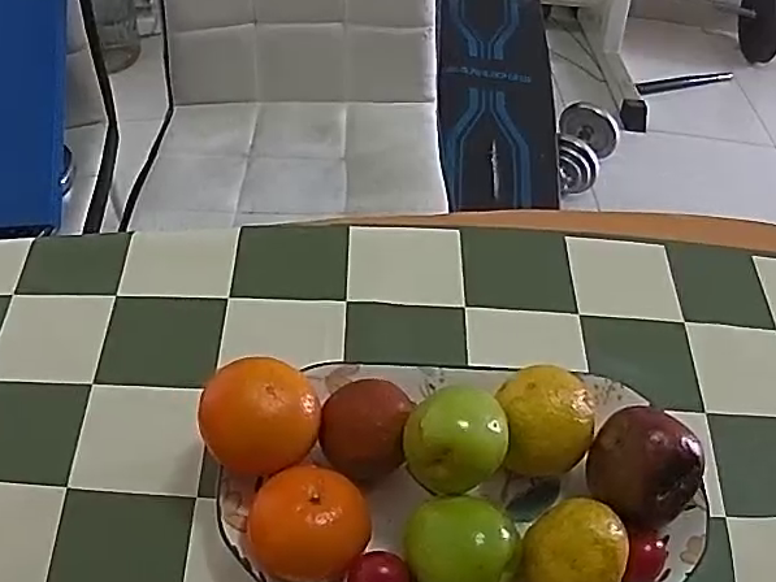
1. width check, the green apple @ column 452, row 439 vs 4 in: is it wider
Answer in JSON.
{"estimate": false}
